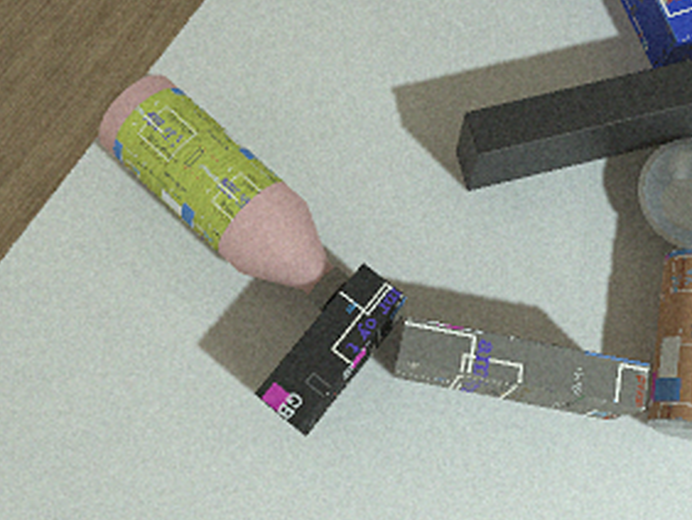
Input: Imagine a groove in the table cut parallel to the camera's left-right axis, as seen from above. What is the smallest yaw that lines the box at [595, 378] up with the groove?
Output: 12°.
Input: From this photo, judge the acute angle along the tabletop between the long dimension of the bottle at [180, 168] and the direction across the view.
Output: 43°.
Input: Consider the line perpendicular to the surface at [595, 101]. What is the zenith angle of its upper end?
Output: 0°.
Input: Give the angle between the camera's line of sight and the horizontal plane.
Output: 75°.
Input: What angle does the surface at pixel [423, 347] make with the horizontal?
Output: 0°.
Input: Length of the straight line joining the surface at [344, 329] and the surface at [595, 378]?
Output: 15.4 cm.
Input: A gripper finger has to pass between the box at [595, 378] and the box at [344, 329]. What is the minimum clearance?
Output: 0.9 cm.
